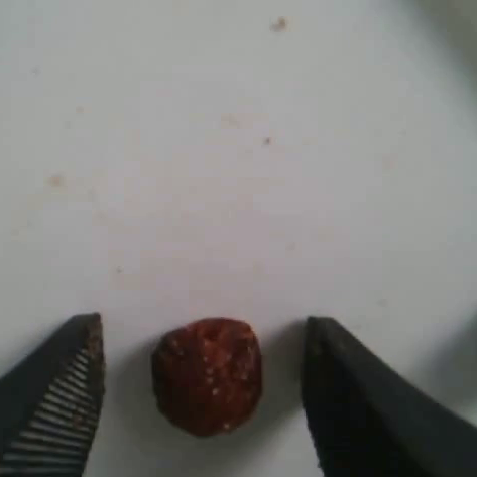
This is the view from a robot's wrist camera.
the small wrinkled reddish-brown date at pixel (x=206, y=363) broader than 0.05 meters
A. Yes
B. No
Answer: B. No
